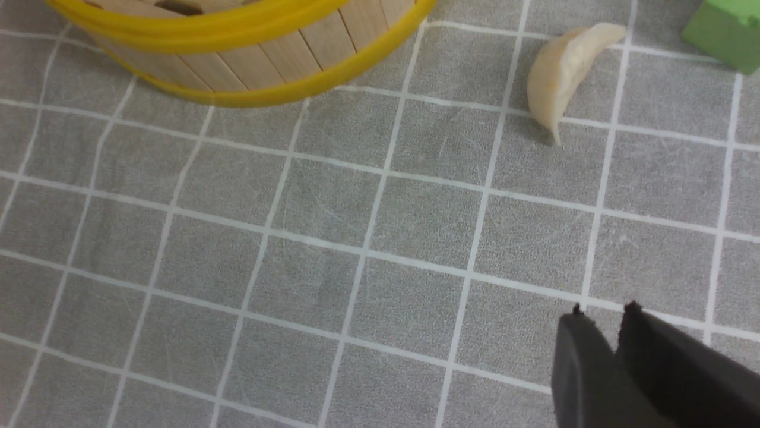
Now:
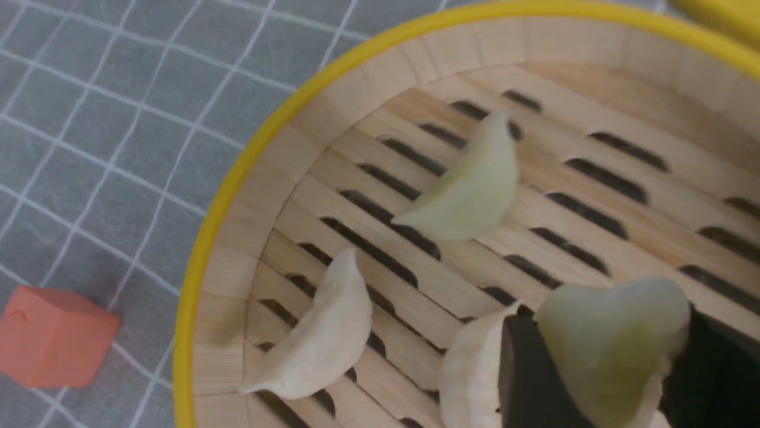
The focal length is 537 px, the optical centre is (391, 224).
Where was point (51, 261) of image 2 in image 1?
out of view
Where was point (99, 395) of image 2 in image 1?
out of view
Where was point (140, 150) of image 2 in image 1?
out of view
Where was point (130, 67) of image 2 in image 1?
out of view
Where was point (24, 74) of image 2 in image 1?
out of view
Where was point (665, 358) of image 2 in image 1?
on the gripper
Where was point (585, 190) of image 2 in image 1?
out of view
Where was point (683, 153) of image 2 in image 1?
out of view
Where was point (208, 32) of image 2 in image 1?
out of view
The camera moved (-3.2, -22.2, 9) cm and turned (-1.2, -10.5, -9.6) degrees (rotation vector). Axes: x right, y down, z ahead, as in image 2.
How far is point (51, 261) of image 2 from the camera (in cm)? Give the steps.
Same point in image 1: out of view, so can't triangulate
Estimated depth ≈ 28.9 cm
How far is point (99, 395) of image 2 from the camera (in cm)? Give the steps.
Same point in image 1: out of view, so can't triangulate
Estimated depth ≈ 25.7 cm
